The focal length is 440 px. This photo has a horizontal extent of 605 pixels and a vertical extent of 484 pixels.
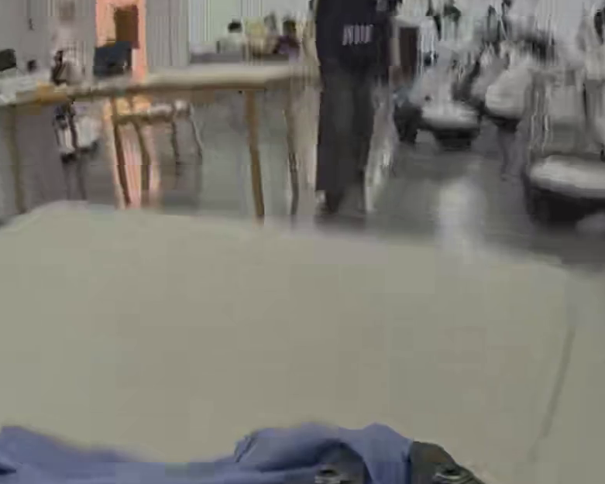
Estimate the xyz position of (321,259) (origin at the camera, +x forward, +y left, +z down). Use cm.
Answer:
(90.5, -3.8, 3.5)

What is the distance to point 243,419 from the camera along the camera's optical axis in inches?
20.64

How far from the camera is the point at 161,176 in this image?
315.3 cm

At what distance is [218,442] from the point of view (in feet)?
1.60

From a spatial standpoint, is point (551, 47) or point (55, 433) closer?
point (55, 433)

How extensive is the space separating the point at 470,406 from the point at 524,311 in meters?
0.27

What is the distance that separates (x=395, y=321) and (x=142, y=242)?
62.3 cm

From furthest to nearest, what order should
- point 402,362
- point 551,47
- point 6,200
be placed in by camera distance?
point 6,200, point 551,47, point 402,362

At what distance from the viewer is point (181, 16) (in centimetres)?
618.7

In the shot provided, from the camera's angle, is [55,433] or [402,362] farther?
[402,362]

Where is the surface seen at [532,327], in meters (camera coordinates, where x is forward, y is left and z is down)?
(0.657, -0.382, 0.144)

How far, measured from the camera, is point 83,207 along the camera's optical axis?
4.063 ft

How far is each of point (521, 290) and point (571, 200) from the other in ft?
5.02

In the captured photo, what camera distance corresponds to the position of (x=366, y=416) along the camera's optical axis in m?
0.52

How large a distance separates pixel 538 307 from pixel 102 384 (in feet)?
2.41

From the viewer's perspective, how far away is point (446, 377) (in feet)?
1.87

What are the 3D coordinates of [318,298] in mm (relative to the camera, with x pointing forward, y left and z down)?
(767, -27, 99)

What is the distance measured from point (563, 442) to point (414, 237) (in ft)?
5.46

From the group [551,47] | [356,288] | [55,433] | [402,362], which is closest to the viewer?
[55,433]

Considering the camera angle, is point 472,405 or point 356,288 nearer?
point 472,405

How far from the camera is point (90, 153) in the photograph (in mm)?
3893

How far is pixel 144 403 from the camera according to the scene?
1.796 ft

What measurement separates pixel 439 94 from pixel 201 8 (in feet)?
15.45
